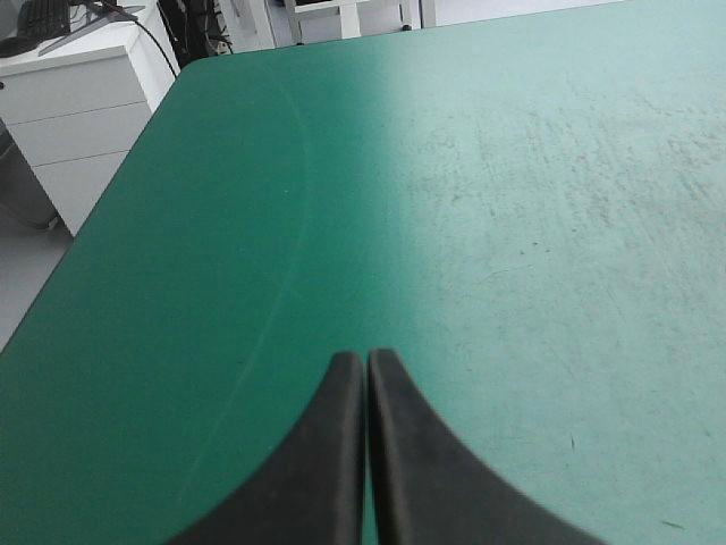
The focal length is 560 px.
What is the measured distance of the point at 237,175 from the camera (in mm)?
514

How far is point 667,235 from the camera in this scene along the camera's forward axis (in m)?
0.377

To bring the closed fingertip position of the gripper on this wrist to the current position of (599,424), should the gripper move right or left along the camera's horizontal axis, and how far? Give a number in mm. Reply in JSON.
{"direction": "right", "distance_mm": 120}

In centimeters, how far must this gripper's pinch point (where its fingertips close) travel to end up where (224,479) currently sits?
20.6

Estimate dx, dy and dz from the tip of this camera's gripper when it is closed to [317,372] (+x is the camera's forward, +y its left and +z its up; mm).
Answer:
(213, 26, -45)

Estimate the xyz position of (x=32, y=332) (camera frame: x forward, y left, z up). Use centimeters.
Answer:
(39.7, 22.8, -6.1)

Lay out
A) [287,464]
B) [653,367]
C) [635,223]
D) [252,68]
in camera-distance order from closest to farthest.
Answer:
[287,464] < [653,367] < [635,223] < [252,68]

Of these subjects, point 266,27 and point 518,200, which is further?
point 266,27

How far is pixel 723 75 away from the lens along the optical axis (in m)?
0.523

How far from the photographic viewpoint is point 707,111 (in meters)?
0.481

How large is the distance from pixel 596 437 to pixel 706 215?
0.198 metres

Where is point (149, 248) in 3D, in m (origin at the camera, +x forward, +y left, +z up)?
(0.450, 0.167, -0.003)

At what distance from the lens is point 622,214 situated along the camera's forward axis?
0.400 m

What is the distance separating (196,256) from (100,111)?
1401mm

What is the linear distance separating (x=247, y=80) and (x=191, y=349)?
409mm

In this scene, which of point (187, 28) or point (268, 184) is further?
point (187, 28)

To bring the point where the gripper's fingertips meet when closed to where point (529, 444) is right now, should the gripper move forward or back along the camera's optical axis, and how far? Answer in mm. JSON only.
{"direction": "forward", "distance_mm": 162}

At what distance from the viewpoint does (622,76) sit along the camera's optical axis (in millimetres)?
548

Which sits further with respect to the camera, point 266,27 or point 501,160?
point 266,27

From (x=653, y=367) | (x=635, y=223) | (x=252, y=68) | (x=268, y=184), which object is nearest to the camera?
(x=653, y=367)

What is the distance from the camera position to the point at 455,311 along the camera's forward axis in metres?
0.354

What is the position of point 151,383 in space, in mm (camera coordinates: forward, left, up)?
(346, 127, -85)

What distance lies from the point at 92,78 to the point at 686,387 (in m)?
1.653

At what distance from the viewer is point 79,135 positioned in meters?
1.668

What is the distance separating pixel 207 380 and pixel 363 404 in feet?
0.874

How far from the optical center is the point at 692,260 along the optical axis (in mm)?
357

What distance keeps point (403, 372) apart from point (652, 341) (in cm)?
26.8
